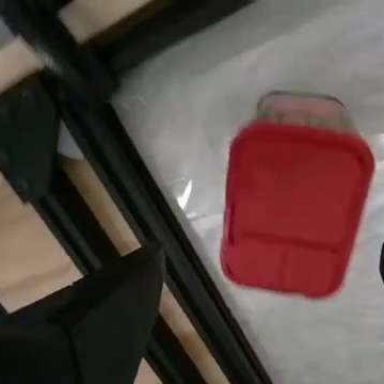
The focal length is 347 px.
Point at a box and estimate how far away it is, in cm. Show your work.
Location: (296, 205)
Edge pixels: (225, 180), (364, 204)
Apparent size = √((364 − 225)² + (204 − 180)²) = 141 px
Actual size ≈ 4.7 cm
Depth = focal length × actual size / apparent size = 347 × 4.7 / 141 = 11.6 cm
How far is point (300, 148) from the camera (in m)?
0.110
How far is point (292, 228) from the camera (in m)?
0.121
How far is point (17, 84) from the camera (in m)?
0.184
